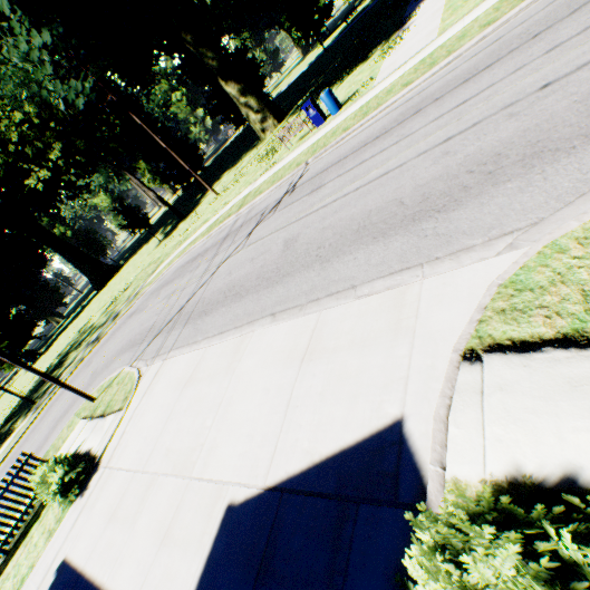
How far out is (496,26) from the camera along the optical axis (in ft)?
32.4

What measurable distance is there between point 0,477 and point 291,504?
67.9 feet

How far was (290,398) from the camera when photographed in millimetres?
5684

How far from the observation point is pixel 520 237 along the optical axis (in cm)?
450

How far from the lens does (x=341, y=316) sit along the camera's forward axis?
6196mm

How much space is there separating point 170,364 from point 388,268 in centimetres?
769

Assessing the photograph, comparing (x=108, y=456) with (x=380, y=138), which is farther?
(x=380, y=138)

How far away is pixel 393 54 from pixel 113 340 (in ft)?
67.5

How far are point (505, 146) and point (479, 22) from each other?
786 cm

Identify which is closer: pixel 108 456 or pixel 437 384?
pixel 437 384

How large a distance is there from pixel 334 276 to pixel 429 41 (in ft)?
40.4

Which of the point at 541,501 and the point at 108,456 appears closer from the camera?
the point at 541,501

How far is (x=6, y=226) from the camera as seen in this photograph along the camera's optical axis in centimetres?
4852

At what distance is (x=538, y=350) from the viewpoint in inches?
130

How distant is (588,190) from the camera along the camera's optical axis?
13.8ft

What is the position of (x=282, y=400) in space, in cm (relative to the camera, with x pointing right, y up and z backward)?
(-19, -175, -580)

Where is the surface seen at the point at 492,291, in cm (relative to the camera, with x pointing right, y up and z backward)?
(238, 4, -415)

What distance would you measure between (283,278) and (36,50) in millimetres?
28389

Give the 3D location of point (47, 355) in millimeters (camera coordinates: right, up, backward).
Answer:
(-30158, -7507, -45638)

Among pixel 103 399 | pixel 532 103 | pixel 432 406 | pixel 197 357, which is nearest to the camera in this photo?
pixel 432 406

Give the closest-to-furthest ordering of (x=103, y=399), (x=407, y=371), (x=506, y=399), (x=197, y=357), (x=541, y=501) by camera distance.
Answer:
1. (x=541, y=501)
2. (x=506, y=399)
3. (x=407, y=371)
4. (x=197, y=357)
5. (x=103, y=399)

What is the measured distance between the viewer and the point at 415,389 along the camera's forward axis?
4.09 m

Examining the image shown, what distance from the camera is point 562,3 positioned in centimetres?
801
